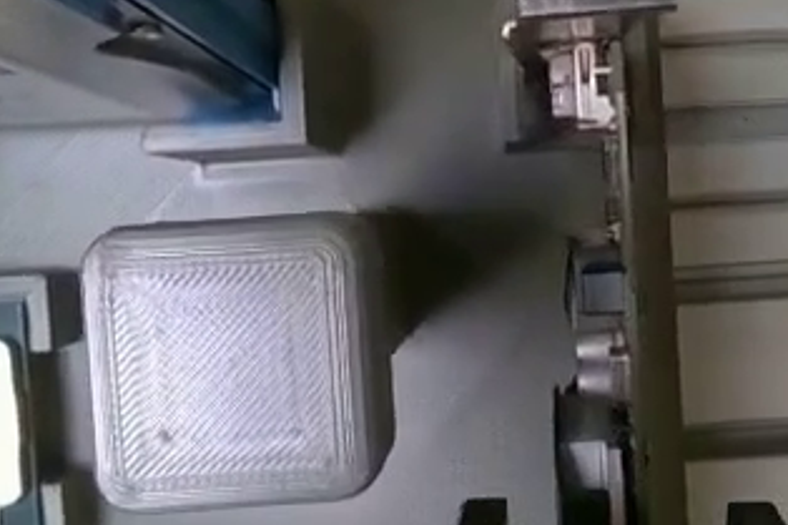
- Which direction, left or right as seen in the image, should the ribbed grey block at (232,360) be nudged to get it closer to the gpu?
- Right.
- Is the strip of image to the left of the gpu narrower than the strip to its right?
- No.
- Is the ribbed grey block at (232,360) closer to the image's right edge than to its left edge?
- No.
